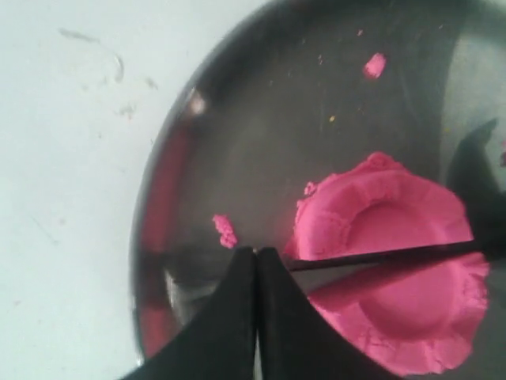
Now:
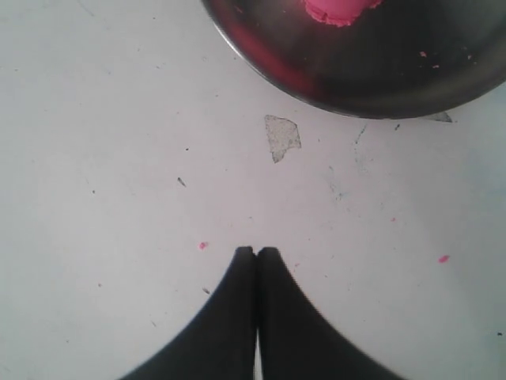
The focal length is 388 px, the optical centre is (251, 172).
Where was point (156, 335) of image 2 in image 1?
out of view
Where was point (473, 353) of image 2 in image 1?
out of view
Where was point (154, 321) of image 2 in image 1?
out of view
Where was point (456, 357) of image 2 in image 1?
out of view
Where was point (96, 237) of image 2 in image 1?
out of view
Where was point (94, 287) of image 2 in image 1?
out of view
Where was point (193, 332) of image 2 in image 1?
on the gripper
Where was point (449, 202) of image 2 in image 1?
out of view
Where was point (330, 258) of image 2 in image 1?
out of view
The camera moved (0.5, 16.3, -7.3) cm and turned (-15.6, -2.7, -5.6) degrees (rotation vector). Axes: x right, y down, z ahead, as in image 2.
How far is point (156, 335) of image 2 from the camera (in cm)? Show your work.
Match in image 1: out of view, so can't triangulate
Depth ≈ 26.5 cm
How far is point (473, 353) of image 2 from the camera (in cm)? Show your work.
Match in image 1: out of view, so can't triangulate
Depth ≈ 27.7 cm
